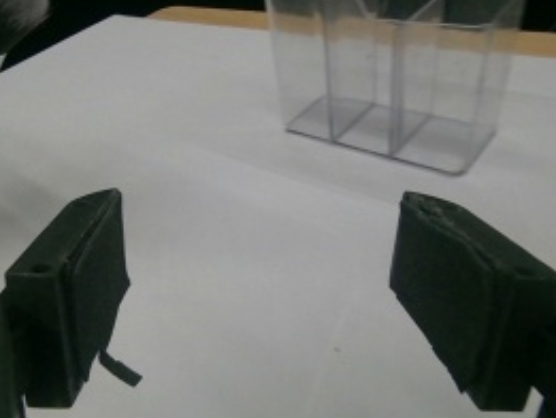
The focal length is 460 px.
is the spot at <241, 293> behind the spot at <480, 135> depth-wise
no
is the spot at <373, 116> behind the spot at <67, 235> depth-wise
yes
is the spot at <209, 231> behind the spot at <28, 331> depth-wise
yes
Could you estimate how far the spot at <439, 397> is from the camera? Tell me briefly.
It's roughly 18.1 cm from the lens.
